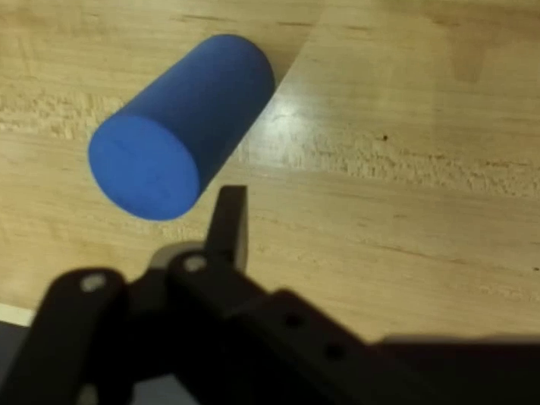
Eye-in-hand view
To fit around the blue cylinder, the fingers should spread 1.3 inches.
